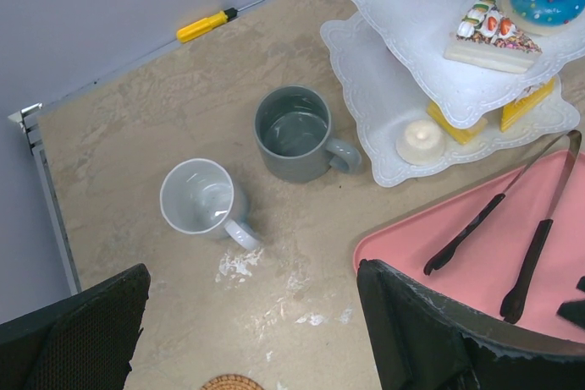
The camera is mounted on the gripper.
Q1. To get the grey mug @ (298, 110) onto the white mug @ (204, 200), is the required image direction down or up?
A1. Down.

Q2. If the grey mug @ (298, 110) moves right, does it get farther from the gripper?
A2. Yes.

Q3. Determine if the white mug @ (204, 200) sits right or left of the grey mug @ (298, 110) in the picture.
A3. Left.

